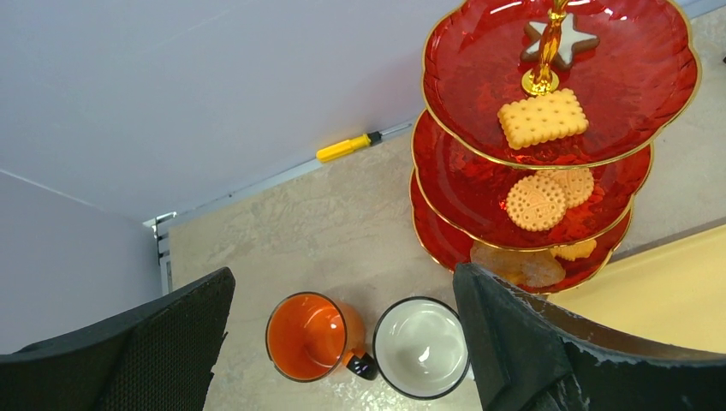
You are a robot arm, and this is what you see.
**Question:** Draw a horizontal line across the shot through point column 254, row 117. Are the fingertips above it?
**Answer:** No

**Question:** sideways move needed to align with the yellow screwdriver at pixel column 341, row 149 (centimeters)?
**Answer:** 3.2 cm to the left

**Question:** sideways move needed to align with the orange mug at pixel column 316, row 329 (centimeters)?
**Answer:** 5.7 cm to the left

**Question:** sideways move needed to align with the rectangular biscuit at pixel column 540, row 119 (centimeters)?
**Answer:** 11.4 cm to the right

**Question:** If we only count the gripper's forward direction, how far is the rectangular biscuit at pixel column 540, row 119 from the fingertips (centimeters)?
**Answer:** Roughly 11.1 cm

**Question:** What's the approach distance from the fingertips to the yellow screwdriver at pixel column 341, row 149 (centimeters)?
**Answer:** Roughly 34.3 cm

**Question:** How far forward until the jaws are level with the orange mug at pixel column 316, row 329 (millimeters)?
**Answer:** Roughly 115 mm

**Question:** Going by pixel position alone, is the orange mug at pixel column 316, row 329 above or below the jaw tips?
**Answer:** Below

